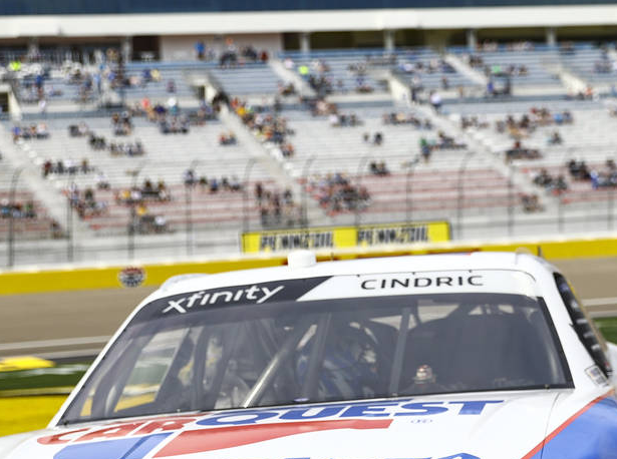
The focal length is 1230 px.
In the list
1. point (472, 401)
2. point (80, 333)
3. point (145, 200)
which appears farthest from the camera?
point (145, 200)

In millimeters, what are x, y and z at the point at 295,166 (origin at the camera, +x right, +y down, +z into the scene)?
(-406, -1977, 38687)

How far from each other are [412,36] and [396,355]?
215 ft

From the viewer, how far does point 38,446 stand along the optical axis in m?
3.56

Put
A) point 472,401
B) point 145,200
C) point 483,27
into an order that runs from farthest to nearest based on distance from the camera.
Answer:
point 483,27, point 145,200, point 472,401

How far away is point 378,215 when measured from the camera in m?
31.1

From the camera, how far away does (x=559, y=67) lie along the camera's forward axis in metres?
53.3

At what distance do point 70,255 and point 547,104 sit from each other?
78.7ft

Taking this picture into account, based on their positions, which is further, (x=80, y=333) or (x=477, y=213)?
(x=477, y=213)

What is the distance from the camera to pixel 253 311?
4.28 meters

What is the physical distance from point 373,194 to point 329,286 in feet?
93.7

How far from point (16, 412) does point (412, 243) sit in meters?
20.6

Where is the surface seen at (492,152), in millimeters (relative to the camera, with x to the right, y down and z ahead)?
(5995, -2506, 39815)

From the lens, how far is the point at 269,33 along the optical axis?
65419 millimetres

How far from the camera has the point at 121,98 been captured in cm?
4472

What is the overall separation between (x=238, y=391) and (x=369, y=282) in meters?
0.64

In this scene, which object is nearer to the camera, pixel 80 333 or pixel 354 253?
pixel 80 333

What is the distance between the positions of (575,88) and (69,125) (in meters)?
20.7

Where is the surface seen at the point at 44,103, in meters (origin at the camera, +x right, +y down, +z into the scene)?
(-9.11, -4.36, 42.84)

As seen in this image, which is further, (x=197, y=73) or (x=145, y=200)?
(x=197, y=73)

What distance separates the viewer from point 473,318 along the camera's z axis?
4.13m

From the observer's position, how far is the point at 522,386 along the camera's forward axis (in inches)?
150

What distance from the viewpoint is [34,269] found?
2673 cm
